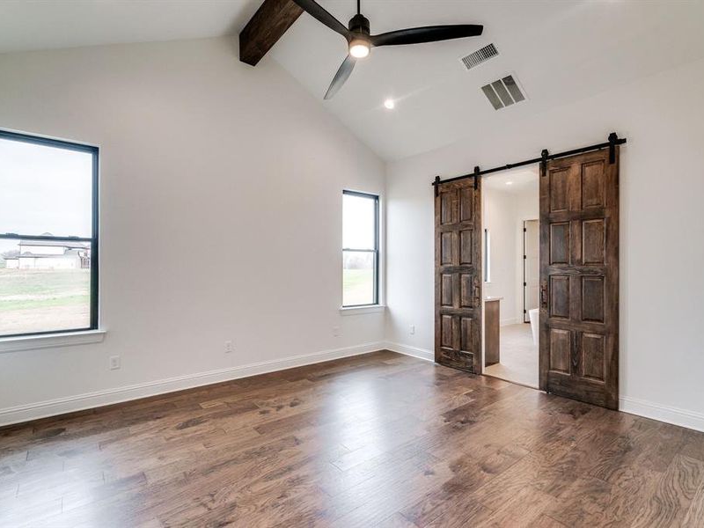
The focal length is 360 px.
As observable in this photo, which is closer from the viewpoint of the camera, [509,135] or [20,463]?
[20,463]

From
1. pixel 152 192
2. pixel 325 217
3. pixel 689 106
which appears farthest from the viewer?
pixel 325 217

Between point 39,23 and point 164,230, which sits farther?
point 164,230

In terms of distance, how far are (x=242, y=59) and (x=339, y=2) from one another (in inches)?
57.6

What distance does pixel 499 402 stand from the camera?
354cm

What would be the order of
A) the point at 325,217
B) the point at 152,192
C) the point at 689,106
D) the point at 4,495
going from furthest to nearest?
the point at 325,217, the point at 152,192, the point at 689,106, the point at 4,495

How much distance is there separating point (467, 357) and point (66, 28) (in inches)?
204

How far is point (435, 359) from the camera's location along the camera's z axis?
4975 mm

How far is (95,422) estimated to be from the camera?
3.21 metres

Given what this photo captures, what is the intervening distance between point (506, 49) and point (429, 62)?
0.77 metres

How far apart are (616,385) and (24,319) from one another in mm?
5402

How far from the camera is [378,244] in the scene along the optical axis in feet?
19.1

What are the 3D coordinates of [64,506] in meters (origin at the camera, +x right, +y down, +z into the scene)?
(-1.63, 1.38, 2.12)

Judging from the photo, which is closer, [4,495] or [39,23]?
[4,495]

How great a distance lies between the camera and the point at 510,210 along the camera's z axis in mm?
8186

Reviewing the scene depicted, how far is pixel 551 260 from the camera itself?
12.2 ft

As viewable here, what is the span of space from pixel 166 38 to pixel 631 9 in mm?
4239

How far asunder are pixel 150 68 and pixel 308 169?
2.02 m

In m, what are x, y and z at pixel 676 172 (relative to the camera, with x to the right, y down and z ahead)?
(2.76, -0.78, 2.96)

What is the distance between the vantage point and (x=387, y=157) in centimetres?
566

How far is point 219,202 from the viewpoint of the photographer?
4.24m

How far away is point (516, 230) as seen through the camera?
326 inches

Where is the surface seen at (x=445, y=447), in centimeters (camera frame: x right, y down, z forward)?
(71, 137, 268)
